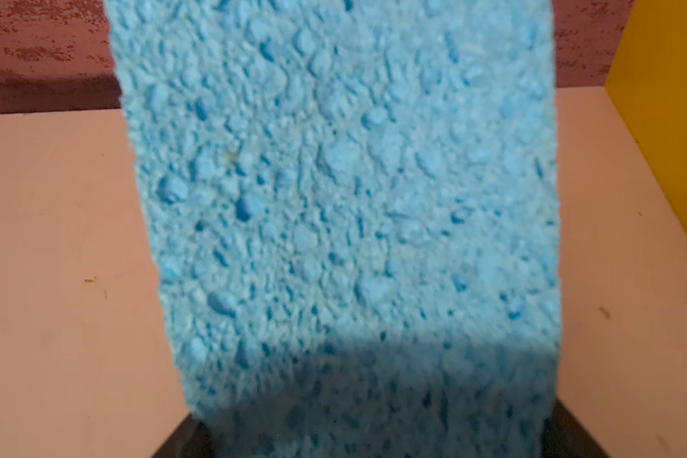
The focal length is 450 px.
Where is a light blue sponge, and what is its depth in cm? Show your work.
Pixel: (341, 87)
Opposite edges: (161, 286), (558, 251)
Span in the image = sqrt((558 - 161)^2 + (286 - 251)^2) = 399 px
Actual span: about 7.3 cm
Depth = focal length * actual span / span in the image = 450 * 7.3 / 399 = 8.2 cm
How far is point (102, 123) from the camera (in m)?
0.212
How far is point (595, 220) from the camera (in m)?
0.163
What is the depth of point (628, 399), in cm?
12.3
